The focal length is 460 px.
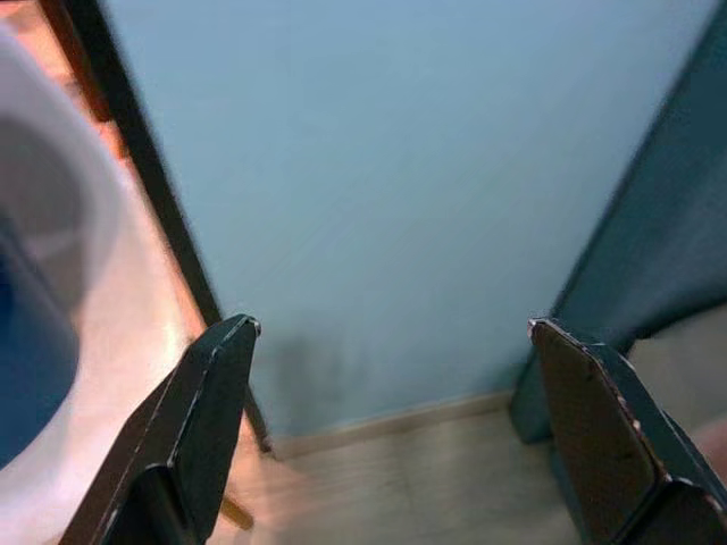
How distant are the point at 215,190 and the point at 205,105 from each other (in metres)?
0.080

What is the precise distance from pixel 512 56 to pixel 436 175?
0.122 metres

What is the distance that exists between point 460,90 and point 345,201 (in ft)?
0.475

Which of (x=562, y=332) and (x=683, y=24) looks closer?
(x=562, y=332)

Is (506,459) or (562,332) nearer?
(562,332)

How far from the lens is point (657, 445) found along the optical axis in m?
0.067

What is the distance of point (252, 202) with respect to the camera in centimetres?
43.0

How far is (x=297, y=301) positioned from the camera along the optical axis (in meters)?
0.547

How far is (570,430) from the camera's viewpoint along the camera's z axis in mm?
89

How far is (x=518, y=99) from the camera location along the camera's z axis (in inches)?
15.99

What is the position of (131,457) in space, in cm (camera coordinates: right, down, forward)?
(-3.4, 2.7, 6.6)

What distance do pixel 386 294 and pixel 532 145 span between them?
0.236 metres

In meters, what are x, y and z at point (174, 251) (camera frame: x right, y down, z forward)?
(-0.191, -0.020, 0.456)

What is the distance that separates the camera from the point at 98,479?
6.4 centimetres

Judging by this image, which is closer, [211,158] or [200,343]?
[200,343]

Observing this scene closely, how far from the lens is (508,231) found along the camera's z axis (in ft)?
1.723

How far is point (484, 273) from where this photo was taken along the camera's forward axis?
57.4cm

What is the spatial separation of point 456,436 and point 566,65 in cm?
70.5

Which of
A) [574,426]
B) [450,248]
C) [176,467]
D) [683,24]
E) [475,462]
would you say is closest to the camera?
[176,467]

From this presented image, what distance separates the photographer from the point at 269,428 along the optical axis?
31.15 inches

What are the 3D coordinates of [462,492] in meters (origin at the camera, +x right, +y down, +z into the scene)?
(0.173, 0.400, 0.835)

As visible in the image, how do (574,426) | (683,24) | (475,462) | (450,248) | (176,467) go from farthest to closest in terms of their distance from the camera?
1. (475,462)
2. (450,248)
3. (683,24)
4. (574,426)
5. (176,467)

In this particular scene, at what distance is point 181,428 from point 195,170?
0.361 m
